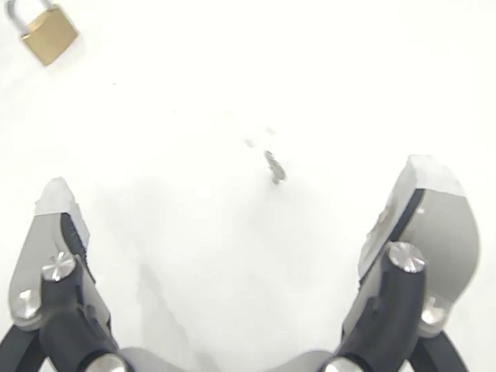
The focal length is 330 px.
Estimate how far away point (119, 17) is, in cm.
30.4
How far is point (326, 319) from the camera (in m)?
0.17
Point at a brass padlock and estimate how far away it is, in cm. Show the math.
Location: (48, 34)
Endpoints: (21, 35), (56, 5)
Size in the image = sqrt((56 - 21)**2 + (35 - 5)**2) = 46 px
Actual size ~ 3.9 cm
Depth = focal length * actual size / size in the image = 330 * 3.9 / 46 = 28.0 cm
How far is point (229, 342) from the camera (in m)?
0.17
